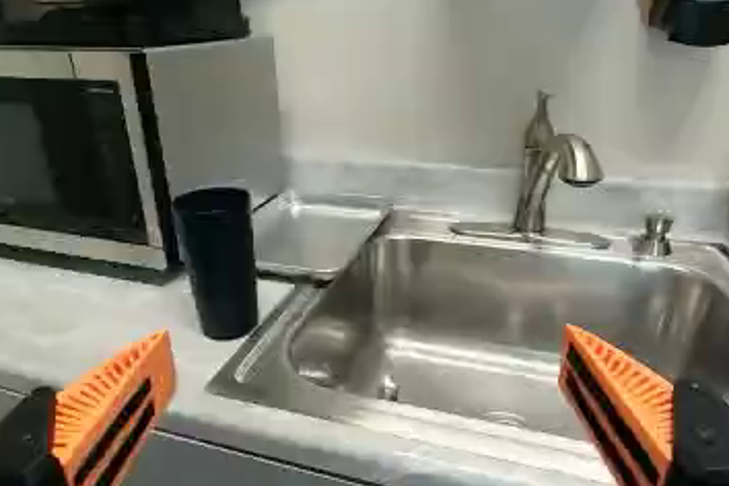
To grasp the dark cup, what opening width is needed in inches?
About 2.8 in, judging by the image.
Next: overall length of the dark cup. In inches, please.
Somewhere around 7.1 in.
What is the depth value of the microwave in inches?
Close to 26.1 in.
